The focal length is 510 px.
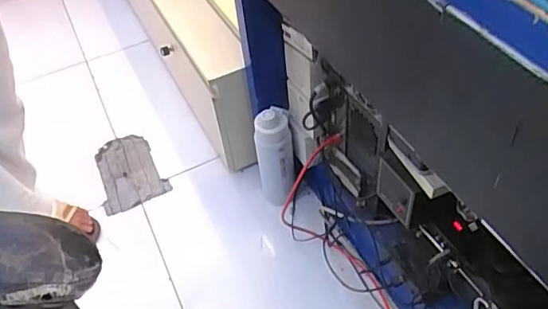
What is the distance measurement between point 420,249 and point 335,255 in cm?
24.9

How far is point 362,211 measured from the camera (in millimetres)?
1025

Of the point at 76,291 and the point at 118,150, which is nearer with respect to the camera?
the point at 76,291

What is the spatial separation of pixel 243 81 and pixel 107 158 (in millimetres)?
502

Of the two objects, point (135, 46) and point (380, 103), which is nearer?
point (380, 103)

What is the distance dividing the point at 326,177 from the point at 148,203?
0.463 metres

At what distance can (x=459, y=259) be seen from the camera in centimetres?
82.8

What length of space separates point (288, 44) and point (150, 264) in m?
0.644

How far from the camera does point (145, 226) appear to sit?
1250 millimetres

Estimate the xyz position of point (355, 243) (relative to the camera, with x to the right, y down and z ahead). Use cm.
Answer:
(17.5, 19.0, 109.0)

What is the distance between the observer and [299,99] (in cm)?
99.8

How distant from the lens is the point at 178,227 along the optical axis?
137.8 centimetres

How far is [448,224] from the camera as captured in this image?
863 millimetres

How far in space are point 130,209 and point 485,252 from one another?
836 mm

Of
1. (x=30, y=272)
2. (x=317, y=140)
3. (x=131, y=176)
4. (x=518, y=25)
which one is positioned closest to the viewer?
(x=30, y=272)

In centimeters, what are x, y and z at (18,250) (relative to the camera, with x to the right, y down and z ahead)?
(-17.1, 6.4, 34.2)

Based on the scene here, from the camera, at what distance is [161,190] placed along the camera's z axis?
50.95 inches

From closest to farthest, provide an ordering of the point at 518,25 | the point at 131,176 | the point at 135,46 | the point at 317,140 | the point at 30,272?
the point at 30,272 < the point at 518,25 < the point at 317,140 < the point at 131,176 < the point at 135,46

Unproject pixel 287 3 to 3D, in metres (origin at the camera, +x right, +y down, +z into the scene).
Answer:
(0.023, -0.250, 0.845)

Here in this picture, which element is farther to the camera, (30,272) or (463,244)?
(463,244)

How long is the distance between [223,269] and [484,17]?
1081 millimetres

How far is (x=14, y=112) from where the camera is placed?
0.985 meters

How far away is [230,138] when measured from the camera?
1.248 meters
